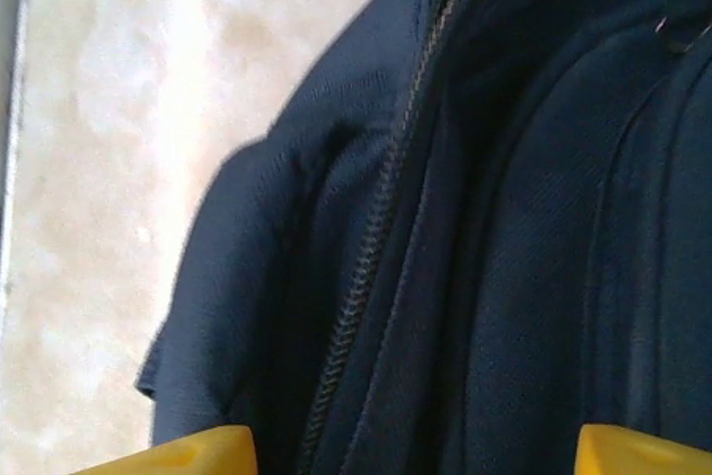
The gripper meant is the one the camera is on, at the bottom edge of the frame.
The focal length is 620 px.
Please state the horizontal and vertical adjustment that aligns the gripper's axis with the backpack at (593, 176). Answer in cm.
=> 3.6 centimeters right, then 2.7 centimeters up.
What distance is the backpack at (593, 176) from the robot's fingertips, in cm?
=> 6.5 centimeters.
